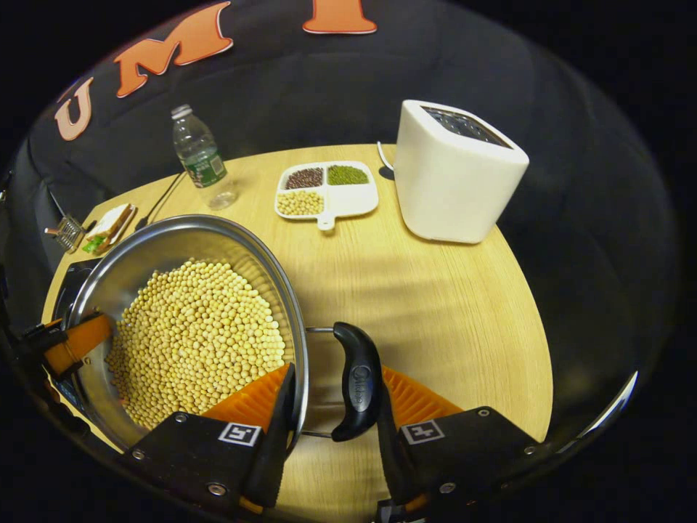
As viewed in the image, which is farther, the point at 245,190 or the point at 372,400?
the point at 245,190

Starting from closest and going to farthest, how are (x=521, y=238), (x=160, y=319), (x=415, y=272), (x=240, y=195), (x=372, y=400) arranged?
(x=372, y=400)
(x=160, y=319)
(x=415, y=272)
(x=240, y=195)
(x=521, y=238)

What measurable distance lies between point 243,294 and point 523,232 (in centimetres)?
69.3

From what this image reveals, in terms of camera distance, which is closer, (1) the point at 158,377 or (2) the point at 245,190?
(1) the point at 158,377

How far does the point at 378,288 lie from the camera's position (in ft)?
0.87

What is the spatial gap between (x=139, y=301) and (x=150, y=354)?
0.07m

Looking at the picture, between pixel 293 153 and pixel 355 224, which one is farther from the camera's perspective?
pixel 293 153

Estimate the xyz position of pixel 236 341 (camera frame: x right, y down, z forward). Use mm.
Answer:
(-97, 80, 175)

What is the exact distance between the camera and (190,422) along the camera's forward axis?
0.05 meters

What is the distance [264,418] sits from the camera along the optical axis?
7.3 centimetres

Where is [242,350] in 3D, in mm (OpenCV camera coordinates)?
(-88, 86, 169)

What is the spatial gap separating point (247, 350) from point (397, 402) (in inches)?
5.28

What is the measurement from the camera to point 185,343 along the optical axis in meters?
0.17

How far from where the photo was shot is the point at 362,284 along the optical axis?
26.8 centimetres

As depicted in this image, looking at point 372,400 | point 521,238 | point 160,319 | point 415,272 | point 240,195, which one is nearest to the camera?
point 372,400

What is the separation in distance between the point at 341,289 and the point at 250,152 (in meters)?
0.48

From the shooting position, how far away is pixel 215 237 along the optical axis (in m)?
0.18

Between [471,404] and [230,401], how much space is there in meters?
0.23

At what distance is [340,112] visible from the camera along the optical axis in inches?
16.60

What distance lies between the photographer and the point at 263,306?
19.1 centimetres

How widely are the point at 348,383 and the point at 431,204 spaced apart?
22.1 centimetres

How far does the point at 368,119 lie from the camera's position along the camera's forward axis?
0.44m

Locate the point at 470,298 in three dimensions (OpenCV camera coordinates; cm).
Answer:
(15.0, 5.0, 25.3)
